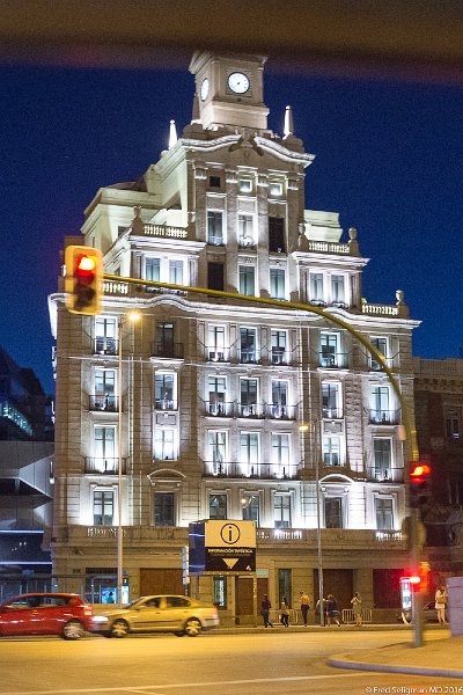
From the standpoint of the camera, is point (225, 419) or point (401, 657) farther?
point (225, 419)

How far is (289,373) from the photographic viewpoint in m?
72.8

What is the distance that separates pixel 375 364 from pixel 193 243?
15.1 m

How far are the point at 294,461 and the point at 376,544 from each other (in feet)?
24.5

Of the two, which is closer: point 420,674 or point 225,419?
point 420,674

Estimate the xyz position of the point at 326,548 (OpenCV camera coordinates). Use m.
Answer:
(6.00, 12.62, 69.50)

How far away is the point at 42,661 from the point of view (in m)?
26.0

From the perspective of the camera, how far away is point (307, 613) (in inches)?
2457

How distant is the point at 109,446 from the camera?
67688mm

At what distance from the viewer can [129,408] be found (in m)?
68.3

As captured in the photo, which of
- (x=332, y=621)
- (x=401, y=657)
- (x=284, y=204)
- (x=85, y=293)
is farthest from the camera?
(x=284, y=204)

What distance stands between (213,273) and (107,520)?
1765 centimetres

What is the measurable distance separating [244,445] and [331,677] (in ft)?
163

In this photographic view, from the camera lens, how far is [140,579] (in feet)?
217

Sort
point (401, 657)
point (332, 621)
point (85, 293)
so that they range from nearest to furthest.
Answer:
point (85, 293) → point (401, 657) → point (332, 621)

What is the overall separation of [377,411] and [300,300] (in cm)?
916

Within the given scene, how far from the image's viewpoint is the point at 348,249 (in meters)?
75.6

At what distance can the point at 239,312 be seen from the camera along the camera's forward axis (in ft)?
237

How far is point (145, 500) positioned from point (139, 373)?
7933mm

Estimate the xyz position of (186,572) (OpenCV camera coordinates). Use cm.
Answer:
(-230, 1161, 5703)

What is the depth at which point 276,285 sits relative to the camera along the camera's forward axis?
244 ft

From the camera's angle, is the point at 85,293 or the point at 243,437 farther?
the point at 243,437

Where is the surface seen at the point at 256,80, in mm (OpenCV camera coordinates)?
(1751, -18772, 77812)
